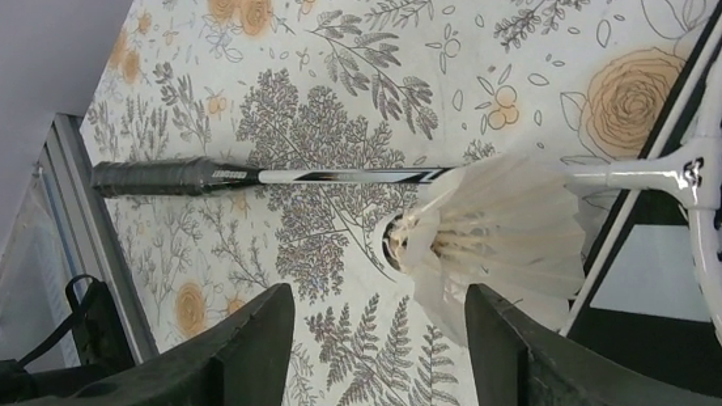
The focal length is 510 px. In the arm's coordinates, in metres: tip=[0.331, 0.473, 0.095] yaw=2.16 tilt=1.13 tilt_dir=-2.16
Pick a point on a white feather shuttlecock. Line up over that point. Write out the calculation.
White feather shuttlecock: pixel (495, 224)
Where the gripper would land: (458, 296)
Offset right in the picture ≈ 0.014 m
Offset up in the picture ≈ 0.025 m
Picture right, in the arm's axes = (cos(yaw), sin(yaw)) = (cos(2.16), sin(2.16)) = (-0.556, 0.831)
Picture up, in the arm's axes = (-sin(yaw), cos(yaw)) = (-0.831, -0.556)
Move = offset right * picture right + offset up * picture up = 0.014 * (-0.556, 0.831) + 0.025 * (-0.831, -0.556) = (-0.029, -0.002) m
Goal = tip + move = (0.331, 0.473) + (-0.029, -0.002) = (0.302, 0.471) m
Length of the move = sqrt((-0.029)^2 + (-0.002)^2) = 0.029 m
Lined up before moving (within 0.02 m)? 0.029 >= 0.02, so no
